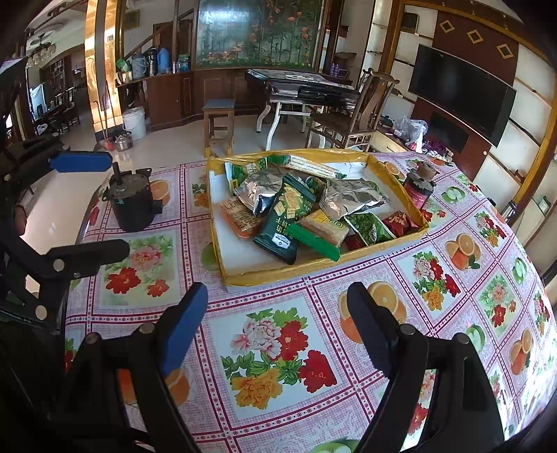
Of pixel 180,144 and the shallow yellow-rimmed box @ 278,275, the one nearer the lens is the shallow yellow-rimmed box @ 278,275.
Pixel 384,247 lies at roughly 23 centimeters from the camera.
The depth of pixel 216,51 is 194 centimeters.
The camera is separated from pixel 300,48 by 224 centimeters.
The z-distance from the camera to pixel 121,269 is 19 centimeters.
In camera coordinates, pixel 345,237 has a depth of 24 centimeters.
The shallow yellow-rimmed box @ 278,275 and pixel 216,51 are 300 centimeters apart.
